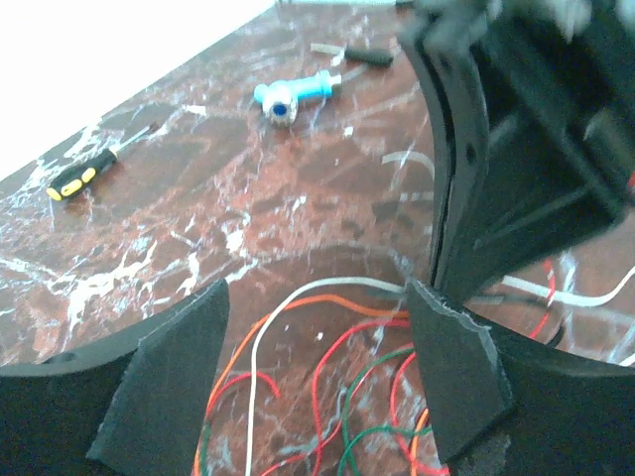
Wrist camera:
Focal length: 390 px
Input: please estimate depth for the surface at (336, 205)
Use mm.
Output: 335 millimeters
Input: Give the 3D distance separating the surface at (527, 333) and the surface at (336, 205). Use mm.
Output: 174 millimeters
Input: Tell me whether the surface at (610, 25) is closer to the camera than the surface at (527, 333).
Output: Yes
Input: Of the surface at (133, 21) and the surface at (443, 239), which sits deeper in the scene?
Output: The surface at (133, 21)
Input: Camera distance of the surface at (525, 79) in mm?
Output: 111 millimeters
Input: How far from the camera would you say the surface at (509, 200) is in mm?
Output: 150 millimeters
